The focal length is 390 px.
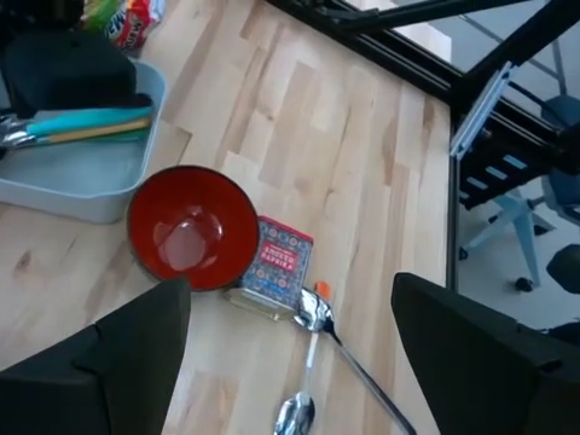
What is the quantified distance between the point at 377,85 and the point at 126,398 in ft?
2.039

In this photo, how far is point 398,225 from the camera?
0.518 m

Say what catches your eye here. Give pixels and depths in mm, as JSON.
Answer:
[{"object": "grey tray", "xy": [109, 181], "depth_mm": 370}, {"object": "small orange scrap", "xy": [323, 290], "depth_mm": 427}, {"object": "teal-handled utensil", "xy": [97, 121], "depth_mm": 353}]

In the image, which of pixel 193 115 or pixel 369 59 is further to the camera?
pixel 369 59

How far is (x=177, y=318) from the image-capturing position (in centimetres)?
9.1

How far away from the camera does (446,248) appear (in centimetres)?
54.0

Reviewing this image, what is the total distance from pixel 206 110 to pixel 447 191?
0.364m

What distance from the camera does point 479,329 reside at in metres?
0.075

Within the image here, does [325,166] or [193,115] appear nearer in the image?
[193,115]

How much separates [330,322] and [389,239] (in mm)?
148

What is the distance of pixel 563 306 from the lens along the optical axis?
1.964 metres

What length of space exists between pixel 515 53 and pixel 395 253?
350 millimetres

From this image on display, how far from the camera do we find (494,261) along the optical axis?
1883 mm

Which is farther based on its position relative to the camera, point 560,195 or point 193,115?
point 560,195

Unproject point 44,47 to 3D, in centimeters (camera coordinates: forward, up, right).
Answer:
(20.3, 9.3, -13.5)

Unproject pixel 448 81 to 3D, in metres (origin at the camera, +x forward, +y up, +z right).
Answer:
(0.674, 0.226, 0.263)

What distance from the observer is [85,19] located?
34.7 centimetres

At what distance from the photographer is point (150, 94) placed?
0.369m
